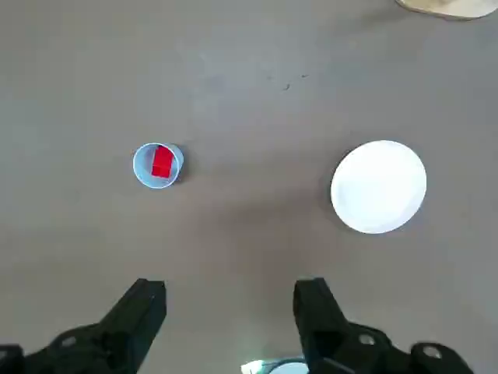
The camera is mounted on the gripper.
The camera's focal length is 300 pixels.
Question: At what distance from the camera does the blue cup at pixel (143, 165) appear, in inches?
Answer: The camera is 20.6 in from the blue cup at pixel (143, 165).

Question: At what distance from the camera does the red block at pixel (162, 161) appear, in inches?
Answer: The camera is 21.0 in from the red block at pixel (162, 161).

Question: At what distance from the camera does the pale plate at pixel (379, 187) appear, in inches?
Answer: The camera is 23.0 in from the pale plate at pixel (379, 187).

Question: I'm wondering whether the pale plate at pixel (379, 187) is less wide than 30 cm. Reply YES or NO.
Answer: YES

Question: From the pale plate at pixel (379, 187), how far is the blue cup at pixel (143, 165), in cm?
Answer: Straight line: 44.3 cm.

